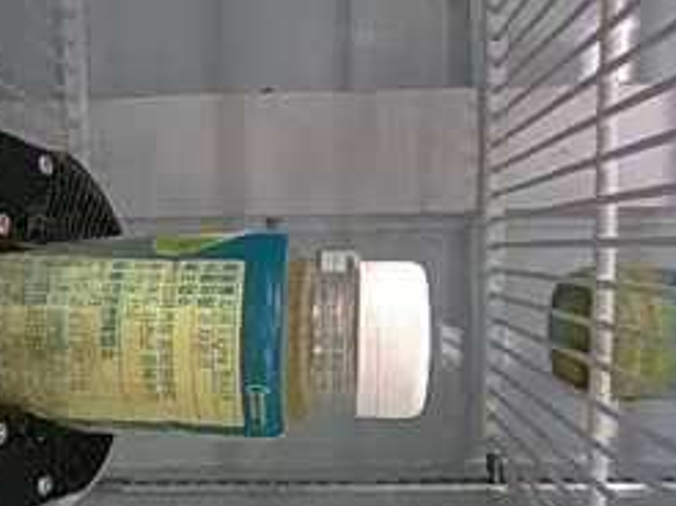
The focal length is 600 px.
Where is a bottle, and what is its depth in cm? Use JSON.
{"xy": [169, 334], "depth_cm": 13.9}
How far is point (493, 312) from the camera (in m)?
0.408
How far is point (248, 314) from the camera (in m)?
0.138
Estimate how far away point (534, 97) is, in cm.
39.1
